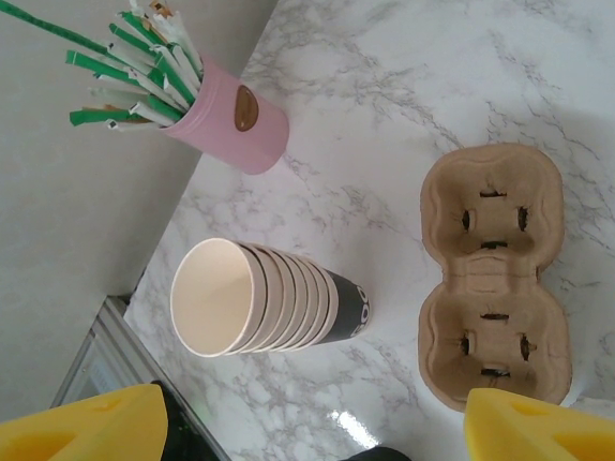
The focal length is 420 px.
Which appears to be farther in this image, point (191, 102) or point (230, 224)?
point (230, 224)

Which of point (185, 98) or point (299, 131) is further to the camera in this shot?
point (299, 131)

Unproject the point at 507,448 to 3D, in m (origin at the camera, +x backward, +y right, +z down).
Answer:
(-0.072, 0.035, 0.039)

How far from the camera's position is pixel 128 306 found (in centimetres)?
72.7

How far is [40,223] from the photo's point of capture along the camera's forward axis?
62.7 centimetres

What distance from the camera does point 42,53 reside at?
0.540m

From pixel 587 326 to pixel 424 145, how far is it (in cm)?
23.9

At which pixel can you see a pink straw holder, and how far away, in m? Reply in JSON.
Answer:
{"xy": [237, 128], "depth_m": 0.525}

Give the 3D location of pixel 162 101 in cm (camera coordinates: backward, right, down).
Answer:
(-45.0, -15.3, -13.6)

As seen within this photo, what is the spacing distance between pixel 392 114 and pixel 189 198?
0.360 m

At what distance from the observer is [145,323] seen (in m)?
0.689

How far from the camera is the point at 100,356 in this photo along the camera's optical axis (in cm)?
74.3

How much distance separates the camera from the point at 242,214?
61.3 cm

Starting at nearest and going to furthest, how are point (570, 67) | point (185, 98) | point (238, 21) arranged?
point (570, 67) → point (185, 98) → point (238, 21)

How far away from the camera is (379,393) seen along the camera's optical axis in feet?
1.428

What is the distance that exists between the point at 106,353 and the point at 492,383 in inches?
25.51

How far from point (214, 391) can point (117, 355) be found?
245 millimetres

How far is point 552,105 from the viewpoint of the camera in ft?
1.318
